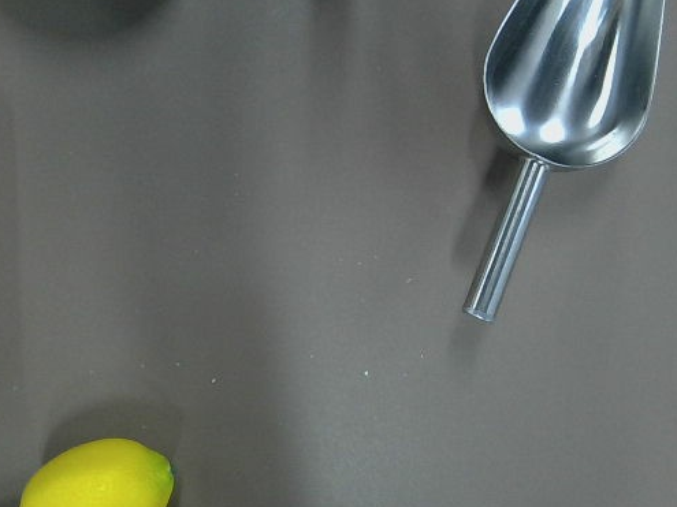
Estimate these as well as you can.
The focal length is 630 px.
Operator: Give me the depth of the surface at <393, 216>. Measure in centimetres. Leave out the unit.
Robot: 40
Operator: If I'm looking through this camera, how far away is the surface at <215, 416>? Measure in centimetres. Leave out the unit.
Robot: 41
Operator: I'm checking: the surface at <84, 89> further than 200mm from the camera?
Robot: Yes
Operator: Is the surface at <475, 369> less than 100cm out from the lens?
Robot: Yes
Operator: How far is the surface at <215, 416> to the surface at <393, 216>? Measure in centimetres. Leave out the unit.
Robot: 17
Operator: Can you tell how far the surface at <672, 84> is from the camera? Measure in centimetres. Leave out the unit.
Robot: 39
